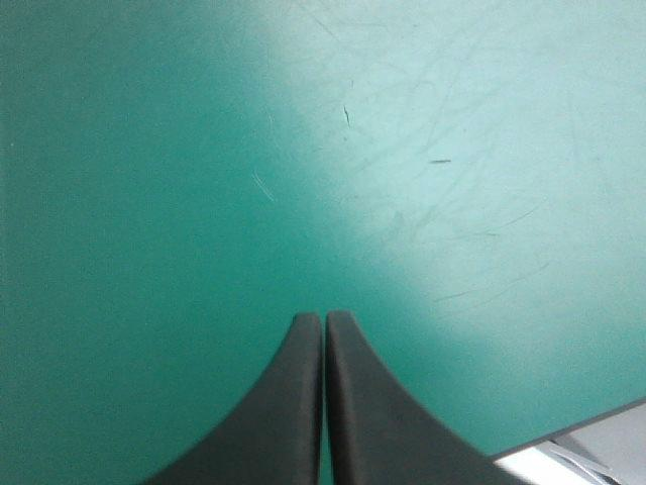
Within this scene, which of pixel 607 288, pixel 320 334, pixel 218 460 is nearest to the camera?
pixel 218 460

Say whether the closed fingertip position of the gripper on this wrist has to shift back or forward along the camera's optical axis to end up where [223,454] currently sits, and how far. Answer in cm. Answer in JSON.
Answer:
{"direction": "back", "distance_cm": 5.6}

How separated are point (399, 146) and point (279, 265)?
0.080 metres

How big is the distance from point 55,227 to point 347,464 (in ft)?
0.778

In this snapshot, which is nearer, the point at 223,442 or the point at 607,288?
the point at 223,442

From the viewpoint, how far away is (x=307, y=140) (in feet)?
0.788

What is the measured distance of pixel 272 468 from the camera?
0.061 m

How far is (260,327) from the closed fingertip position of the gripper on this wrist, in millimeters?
123

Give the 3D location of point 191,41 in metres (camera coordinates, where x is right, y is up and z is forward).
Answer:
(-0.064, 0.088, 0.252)

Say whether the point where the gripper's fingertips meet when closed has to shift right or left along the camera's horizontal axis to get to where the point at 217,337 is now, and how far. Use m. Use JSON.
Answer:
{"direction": "left", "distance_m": 0.050}

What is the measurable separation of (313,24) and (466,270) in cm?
13.8

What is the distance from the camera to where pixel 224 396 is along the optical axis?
23.8cm

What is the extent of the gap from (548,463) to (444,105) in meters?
0.167

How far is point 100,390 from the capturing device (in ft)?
0.807

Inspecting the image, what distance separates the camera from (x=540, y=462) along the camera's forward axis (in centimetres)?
22.3

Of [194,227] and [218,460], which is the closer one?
[218,460]

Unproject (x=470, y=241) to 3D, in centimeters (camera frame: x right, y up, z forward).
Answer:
(6.9, -1.1, 22.7)

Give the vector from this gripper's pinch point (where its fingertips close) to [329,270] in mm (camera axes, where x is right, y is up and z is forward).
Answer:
(4, 7, 115)

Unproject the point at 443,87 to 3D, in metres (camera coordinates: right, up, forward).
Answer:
(0.058, 0.061, 0.233)

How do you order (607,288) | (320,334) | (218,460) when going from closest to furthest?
1. (218,460)
2. (320,334)
3. (607,288)

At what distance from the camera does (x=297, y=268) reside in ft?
0.777

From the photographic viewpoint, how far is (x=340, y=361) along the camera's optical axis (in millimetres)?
92

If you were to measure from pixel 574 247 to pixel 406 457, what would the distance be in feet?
0.619

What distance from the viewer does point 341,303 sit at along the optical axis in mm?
233

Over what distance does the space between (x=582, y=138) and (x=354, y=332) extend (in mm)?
173

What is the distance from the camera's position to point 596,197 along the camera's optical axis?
0.221m
